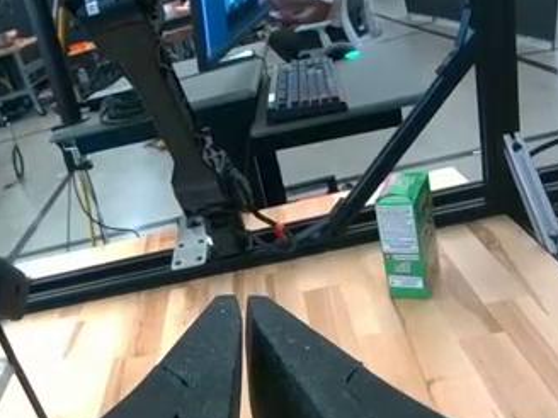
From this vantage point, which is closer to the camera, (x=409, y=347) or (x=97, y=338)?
(x=409, y=347)

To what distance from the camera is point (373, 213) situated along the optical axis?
79.2cm

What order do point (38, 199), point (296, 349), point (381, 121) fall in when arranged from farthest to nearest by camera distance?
point (38, 199), point (381, 121), point (296, 349)

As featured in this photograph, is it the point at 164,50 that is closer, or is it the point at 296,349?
the point at 296,349

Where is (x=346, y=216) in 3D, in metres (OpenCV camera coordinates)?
(0.086, 0.011, 0.756)

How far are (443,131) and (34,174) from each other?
3.287 metres

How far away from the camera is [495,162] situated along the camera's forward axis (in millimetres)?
739

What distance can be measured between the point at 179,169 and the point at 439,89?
1.063 ft

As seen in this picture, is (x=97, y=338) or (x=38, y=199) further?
(x=38, y=199)

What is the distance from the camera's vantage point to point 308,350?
81mm

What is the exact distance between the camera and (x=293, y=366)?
75 millimetres

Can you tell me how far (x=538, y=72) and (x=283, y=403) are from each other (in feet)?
15.212

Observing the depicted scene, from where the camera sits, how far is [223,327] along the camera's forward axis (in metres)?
0.088

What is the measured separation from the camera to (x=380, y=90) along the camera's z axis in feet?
3.875

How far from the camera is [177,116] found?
0.618 meters

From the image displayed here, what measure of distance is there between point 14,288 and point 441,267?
526 mm

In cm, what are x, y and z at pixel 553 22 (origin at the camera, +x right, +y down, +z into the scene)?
(190.2, -130.7, 423.2)

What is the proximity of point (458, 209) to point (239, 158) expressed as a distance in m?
0.545

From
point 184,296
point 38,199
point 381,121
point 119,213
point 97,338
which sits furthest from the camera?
point 38,199

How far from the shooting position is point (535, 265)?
65.0cm

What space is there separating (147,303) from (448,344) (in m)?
0.379

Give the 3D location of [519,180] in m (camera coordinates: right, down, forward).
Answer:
(0.282, -0.033, 0.708)

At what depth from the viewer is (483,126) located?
28.36 inches
